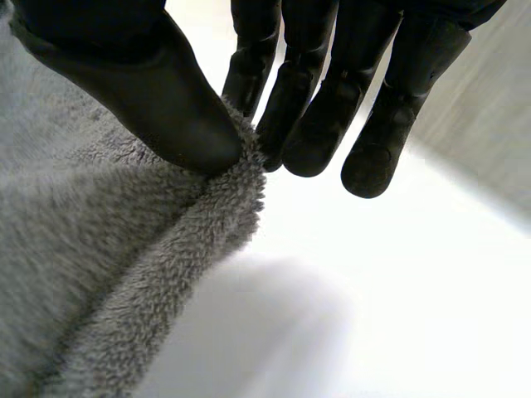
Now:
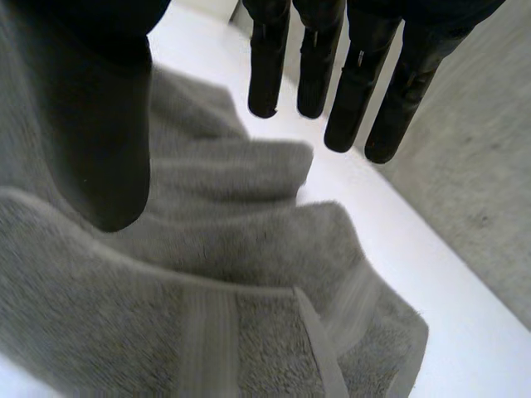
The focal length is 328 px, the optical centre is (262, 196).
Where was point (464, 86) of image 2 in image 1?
[500, 59]
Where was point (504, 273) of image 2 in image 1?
out of view
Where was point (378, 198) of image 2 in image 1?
[426, 192]
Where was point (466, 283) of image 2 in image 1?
out of view
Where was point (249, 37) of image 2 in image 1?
hidden
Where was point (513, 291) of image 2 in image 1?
out of view
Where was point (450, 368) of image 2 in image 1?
out of view
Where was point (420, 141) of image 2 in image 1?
[461, 125]
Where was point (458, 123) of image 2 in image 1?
[501, 99]
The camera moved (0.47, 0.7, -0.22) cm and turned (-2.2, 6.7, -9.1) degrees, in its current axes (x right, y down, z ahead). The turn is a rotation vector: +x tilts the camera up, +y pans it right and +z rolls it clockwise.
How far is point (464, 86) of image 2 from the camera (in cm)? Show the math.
In image 1: (500, 59)
Lens distortion: small
Corrected for the turn = (500, 59) rotated by (2.2, -6.7, 9.1) degrees = (467, 89)
Parallax in x = 467 - 464 = 3 px, too small to triangulate
Depth ≈ 54.7 cm
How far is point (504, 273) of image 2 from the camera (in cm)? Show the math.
In image 1: out of view, so can't triangulate
Depth ≈ 53.2 cm
